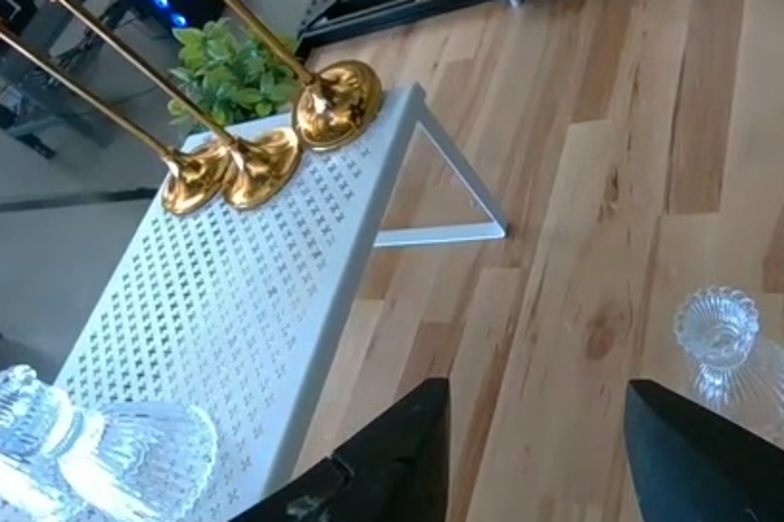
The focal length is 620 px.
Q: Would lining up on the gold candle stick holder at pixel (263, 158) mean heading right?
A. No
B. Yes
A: A.
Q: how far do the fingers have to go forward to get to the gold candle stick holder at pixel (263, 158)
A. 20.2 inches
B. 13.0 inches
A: B.
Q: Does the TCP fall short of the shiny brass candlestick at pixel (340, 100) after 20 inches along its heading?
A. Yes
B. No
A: B.
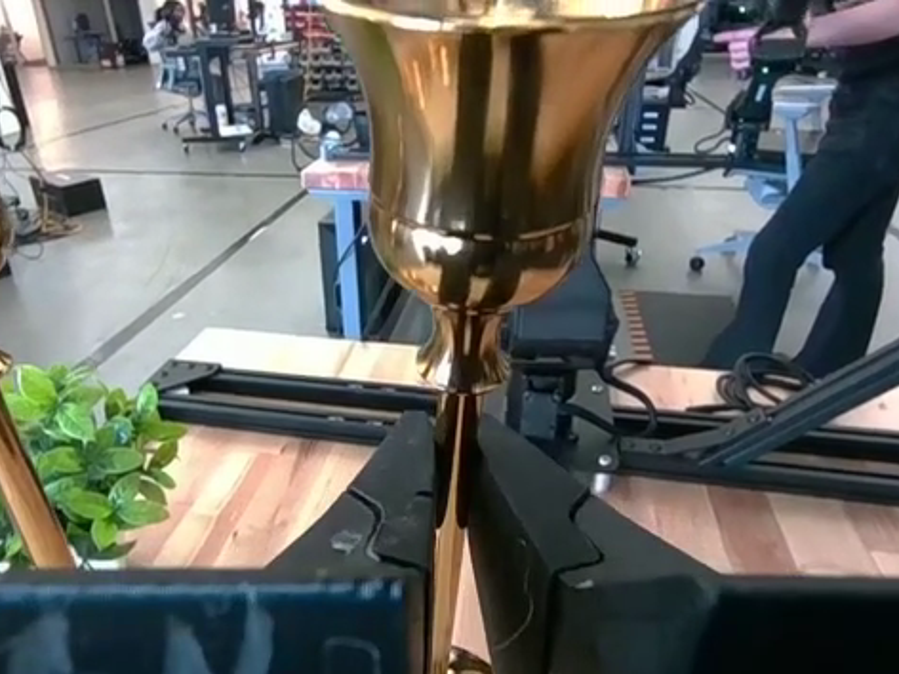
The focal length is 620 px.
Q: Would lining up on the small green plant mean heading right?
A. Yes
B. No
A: B.
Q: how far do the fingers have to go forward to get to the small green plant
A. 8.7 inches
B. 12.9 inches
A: A.
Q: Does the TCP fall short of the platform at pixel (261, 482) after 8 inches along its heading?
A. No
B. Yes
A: B.
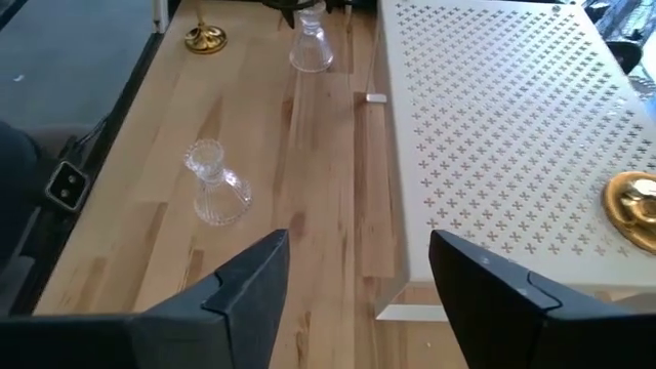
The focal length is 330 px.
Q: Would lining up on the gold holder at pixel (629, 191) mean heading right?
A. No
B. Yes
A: B.
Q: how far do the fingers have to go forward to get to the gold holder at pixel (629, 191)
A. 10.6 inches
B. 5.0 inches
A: B.
